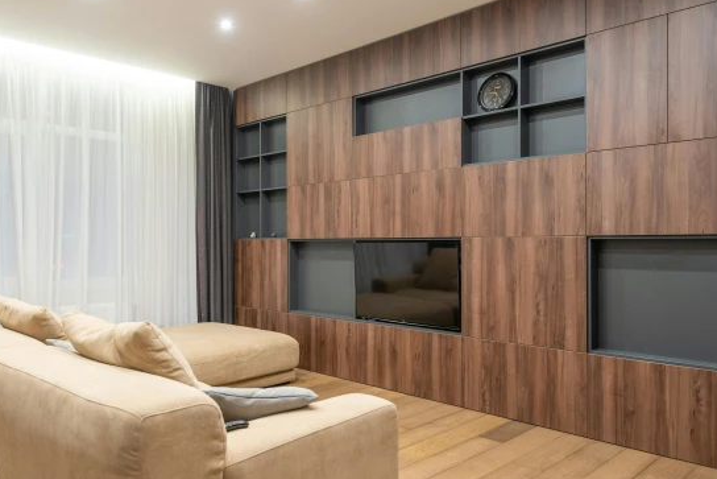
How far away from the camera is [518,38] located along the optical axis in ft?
12.1

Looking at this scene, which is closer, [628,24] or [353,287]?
[628,24]

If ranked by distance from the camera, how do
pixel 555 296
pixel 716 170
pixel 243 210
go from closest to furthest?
pixel 716 170
pixel 555 296
pixel 243 210

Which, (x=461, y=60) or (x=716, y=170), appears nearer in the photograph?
(x=716, y=170)

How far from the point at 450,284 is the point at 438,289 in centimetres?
12

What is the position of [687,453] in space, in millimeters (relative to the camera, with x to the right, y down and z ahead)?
(1693, 1099, 2831)

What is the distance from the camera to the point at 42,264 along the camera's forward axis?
497 cm

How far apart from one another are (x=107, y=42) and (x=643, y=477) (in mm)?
4796

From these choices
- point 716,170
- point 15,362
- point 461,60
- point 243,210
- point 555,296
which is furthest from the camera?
point 243,210

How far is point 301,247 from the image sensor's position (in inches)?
219

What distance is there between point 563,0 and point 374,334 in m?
2.67

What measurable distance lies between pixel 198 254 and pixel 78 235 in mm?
1075

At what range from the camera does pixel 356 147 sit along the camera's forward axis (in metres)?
4.76

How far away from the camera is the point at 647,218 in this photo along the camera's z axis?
302 cm

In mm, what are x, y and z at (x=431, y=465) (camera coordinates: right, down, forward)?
(378, 1158, 2922)

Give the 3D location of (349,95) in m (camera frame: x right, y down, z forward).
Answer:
(-0.06, -1.17, 4.85)

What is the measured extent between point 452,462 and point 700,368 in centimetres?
135

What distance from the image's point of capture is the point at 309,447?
1849mm

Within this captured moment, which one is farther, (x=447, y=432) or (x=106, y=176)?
(x=106, y=176)

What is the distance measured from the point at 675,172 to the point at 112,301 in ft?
15.1

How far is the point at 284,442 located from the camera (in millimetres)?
1800

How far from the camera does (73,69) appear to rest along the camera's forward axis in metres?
5.25

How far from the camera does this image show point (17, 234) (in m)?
4.86
